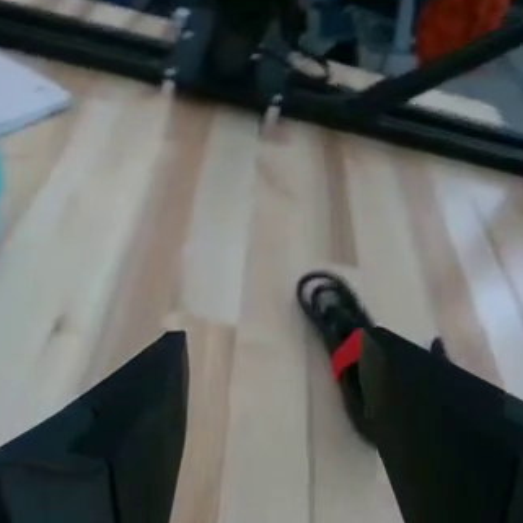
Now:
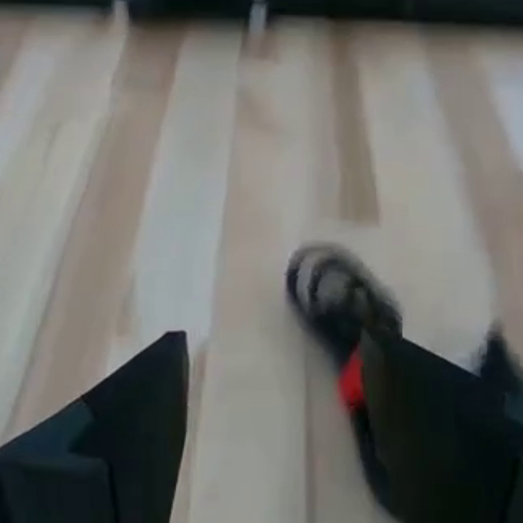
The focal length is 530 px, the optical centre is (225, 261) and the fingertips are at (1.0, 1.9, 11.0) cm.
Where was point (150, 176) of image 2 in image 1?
[193, 207]
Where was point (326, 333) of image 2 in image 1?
[321, 328]
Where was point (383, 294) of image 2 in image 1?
[364, 310]
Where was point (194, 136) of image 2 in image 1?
[225, 186]
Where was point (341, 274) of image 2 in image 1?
[336, 291]
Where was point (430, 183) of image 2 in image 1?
[394, 248]
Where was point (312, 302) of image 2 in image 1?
[313, 307]
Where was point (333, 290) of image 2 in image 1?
[330, 300]
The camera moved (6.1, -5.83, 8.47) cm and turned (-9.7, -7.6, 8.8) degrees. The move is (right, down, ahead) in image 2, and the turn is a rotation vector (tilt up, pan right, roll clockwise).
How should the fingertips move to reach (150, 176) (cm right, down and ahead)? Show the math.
In image 1: (193, 207)
Lens distortion: small
With the camera's turn undone = (193, 207) rotated by (9.7, 7.6, -8.8) degrees = (248, 114)
Parallax in x = 248 - 150 = 98 px
Pixels from centre = 248 - 225 = 23 px
Depth = (focal length * move right - pixels from centre * move ahead) / parallax = (530 * 6.1 - 23 * 8.47) / 98 = (3233 - 194.81) / 98 = 3038.19 / 98 = 31.0 cm
Right of the camera = (x - centre x) * depth / focal length = (150 - 225) * 31.0 / 530 = -4.4 cm
Down from the camera = (y - centre y) * depth / focal length = (176 - 261) * 31.0 / 530 = -5.0 cm
From the fingertips = (right, down, depth) - fingertips = (-4.4, -5.0, 31.0) - (1.0, 1.9, 11.0) = (-5.4, -6.9, 20.0) cm
Between the fingers? no
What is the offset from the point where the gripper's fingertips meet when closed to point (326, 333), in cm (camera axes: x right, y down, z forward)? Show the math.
In image 1: (321, 328)
Lens distortion: small
With the camera's turn undone = (321, 328) rotated by (9.7, 7.6, -8.8) degrees = (398, 217)
Parallax in y = 217 - 333 = -116 px
Pixels from centre = 217 - 261 = -44 px
Depth = (focal length * move down - pixels from centre * move ahead) / parallax = (530 * (-5.83) - (-44) * 8.47) / (-116) = (-3089.9 - (-372.68)) / (-116) = -2717.22 / (-116) = 23.4 cm
Right of the camera = (x - centre x) * depth / focal length = (326 - 225) * 23.4 / 530 = 4.5 cm
Down from the camera = (y - centre y) * depth / focal length = (333 - 261) * 23.4 / 530 = 3.2 cm
From the fingertips = (right, down, depth) - fingertips = (4.5, 3.2, 23.4) - (1.0, 1.9, 11.0) = (3.5, 1.3, 12.4) cm
Between the fingers? no
